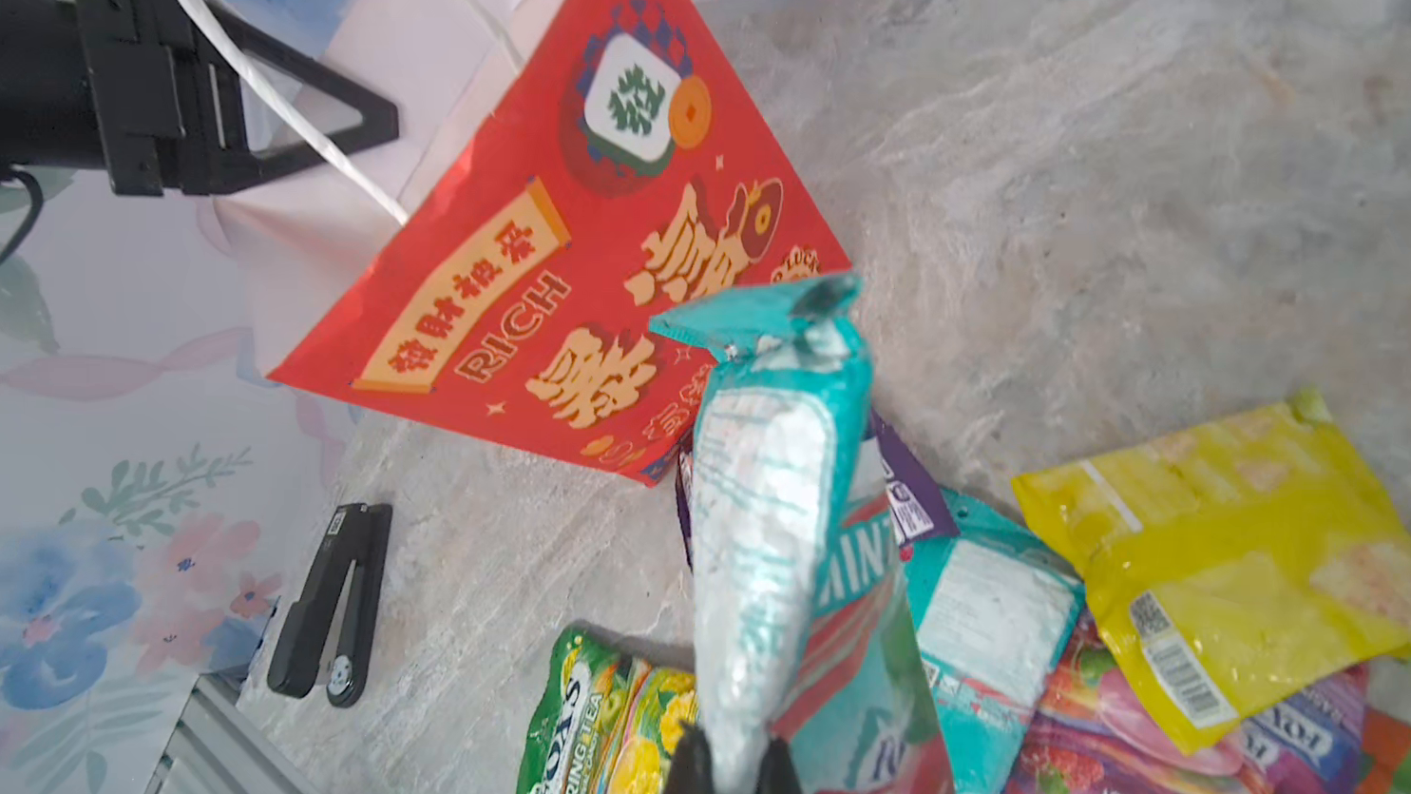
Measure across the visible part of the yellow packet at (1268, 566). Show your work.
True size: about 11.7 cm
Endpoints: (1225, 417), (1304, 686)
Apparent size = sqrt((1304 - 1225)^2 + (686 - 417)^2) = 280 px
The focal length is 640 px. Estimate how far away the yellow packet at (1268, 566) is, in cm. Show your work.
Distance = focal length * true size / apparent size = 640 * 11.7 / 280 = 26.7 cm
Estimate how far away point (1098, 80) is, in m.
0.410
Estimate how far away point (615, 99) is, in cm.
24.5
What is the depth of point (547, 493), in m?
0.507
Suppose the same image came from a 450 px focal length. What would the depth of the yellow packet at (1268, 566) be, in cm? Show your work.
Distance = focal length * true size / apparent size = 450 * 11.7 / 280 = 18.8 cm
